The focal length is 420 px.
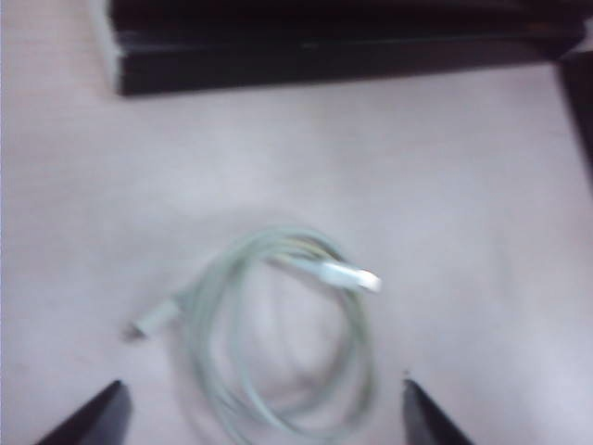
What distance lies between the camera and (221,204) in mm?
168

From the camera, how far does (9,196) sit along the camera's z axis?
13.7cm

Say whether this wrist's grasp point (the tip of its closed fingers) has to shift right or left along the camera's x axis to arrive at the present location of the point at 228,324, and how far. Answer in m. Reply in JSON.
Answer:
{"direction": "left", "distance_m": 0.020}

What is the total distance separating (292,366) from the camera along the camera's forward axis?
17.0 cm

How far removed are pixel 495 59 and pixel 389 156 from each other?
9.9 cm

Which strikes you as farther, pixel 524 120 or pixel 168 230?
pixel 524 120

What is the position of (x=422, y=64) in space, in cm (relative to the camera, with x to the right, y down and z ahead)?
(6.1, -8.2, 21.7)

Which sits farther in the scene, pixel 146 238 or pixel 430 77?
pixel 430 77

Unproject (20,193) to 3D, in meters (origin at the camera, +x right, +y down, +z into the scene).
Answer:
(-0.093, -0.010, 0.138)

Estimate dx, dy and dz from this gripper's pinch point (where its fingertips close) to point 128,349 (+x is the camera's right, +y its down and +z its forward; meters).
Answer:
(-0.051, 0.005, 0.050)

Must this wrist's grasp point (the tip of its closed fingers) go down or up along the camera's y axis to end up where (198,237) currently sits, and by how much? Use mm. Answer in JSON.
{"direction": "up", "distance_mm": 33}

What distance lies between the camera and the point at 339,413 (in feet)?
0.579

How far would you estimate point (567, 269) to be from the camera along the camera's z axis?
258 millimetres

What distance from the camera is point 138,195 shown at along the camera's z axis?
0.154 meters

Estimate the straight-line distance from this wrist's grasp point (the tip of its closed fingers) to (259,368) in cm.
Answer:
7.2

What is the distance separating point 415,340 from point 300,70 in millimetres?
134

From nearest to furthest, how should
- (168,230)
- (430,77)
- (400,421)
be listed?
(168,230) < (400,421) < (430,77)

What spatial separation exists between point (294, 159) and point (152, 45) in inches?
2.85

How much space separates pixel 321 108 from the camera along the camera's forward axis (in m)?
0.196

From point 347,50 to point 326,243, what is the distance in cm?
8.2

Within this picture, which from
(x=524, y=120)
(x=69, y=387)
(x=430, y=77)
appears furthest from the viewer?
(x=524, y=120)

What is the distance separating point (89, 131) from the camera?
15.0 centimetres

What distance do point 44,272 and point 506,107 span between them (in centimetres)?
25.4

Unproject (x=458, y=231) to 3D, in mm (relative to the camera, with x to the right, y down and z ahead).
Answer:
(81, 4, 223)

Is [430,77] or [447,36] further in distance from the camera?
[430,77]

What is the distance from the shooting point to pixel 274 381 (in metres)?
0.166

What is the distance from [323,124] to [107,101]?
0.091m
